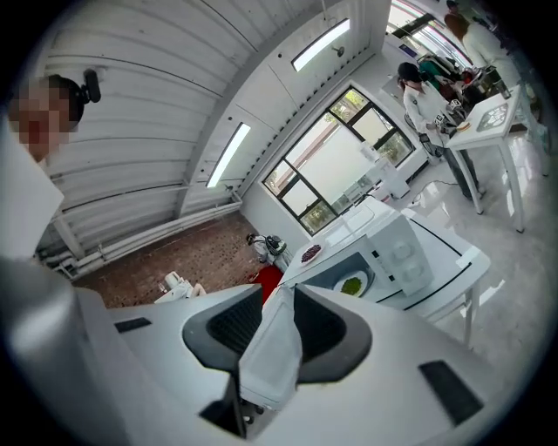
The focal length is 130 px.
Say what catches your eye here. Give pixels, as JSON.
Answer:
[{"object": "white cloth", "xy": [272, 348]}]

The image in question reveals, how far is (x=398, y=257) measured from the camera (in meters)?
0.252

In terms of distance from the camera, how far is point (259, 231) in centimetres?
394.7

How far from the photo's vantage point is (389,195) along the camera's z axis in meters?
2.148

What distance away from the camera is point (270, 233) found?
382.6 cm

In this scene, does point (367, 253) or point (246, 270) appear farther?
point (246, 270)

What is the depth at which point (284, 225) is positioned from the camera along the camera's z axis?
3.577m

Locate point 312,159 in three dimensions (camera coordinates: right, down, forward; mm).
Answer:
(844, -1578, 3101)

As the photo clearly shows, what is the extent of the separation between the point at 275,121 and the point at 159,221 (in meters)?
3.165

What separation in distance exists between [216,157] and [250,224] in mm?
2280

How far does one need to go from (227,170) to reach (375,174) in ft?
11.220

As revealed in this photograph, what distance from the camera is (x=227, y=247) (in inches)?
116.15

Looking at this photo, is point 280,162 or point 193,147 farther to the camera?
point 280,162

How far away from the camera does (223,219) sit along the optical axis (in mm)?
3401

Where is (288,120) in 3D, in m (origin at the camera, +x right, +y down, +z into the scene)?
(0.206, -2.335, 2.590)

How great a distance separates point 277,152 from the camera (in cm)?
309.1

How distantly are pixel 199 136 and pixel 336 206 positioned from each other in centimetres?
321.1

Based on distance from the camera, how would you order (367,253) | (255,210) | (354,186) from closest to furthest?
1. (367,253)
2. (354,186)
3. (255,210)
